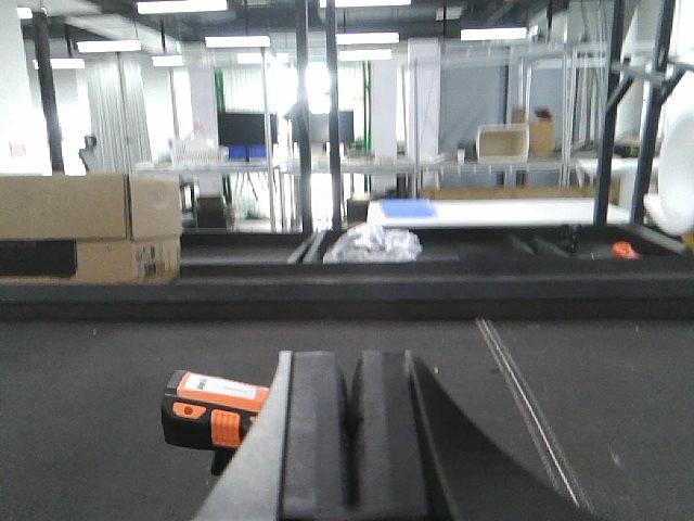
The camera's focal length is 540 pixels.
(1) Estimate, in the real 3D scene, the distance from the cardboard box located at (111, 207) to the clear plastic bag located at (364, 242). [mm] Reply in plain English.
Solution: Close to 887 mm.
